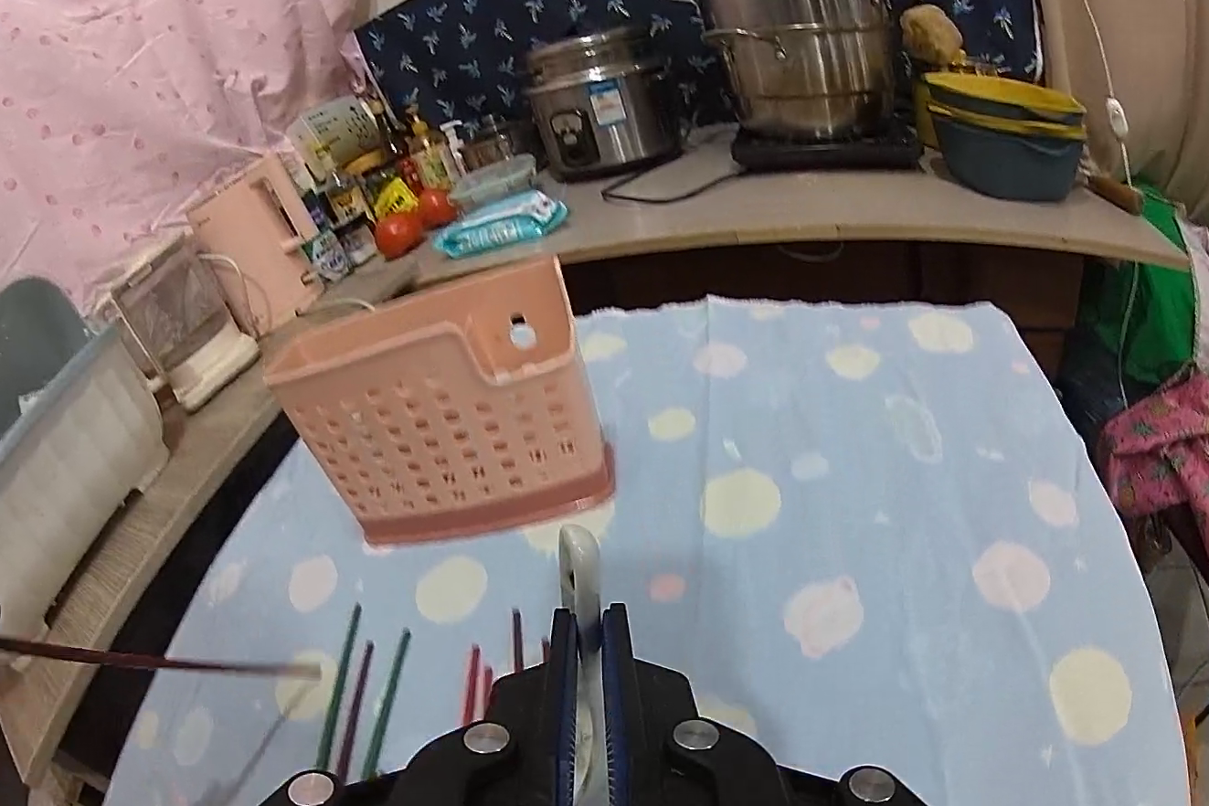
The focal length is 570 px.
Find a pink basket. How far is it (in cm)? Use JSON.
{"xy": [447, 410], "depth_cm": 31.0}
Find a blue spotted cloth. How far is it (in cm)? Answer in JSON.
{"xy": [863, 525], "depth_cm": 29.6}
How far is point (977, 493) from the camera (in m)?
0.284
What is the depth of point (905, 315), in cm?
42.3
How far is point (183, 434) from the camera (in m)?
0.583
